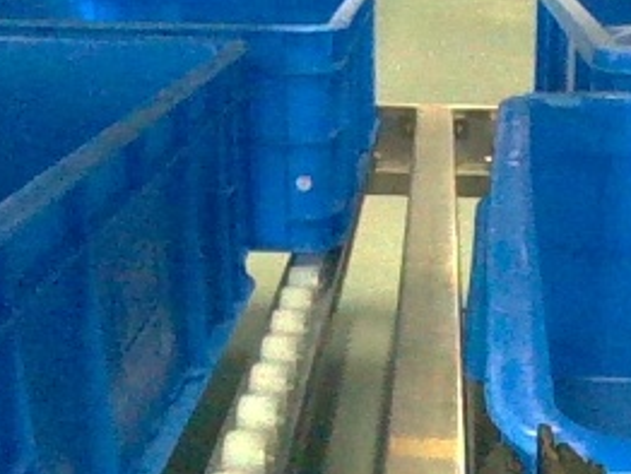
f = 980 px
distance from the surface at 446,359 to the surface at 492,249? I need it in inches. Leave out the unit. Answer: 10.1
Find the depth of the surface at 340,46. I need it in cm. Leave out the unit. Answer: 66.6
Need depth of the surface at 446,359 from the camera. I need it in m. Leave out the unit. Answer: 0.539
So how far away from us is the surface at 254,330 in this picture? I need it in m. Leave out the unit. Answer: 0.683
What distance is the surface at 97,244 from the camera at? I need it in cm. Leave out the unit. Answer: 38.2
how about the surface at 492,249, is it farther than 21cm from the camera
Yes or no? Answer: yes
